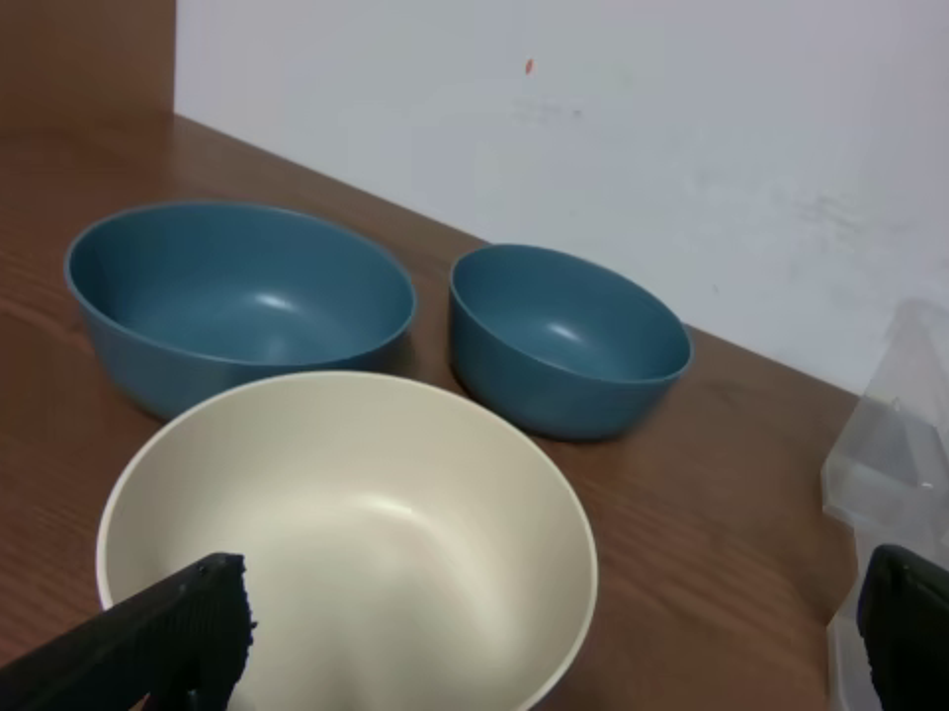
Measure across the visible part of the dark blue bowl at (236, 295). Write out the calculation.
Physical size ~ 16.5 cm
Edge pixels: (88, 328), (392, 257)
Apparent size = sqrt((392 - 88)**2 + (328 - 257)**2) = 312 px
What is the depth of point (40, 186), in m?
0.476
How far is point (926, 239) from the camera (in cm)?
53.9
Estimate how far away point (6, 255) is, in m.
0.395
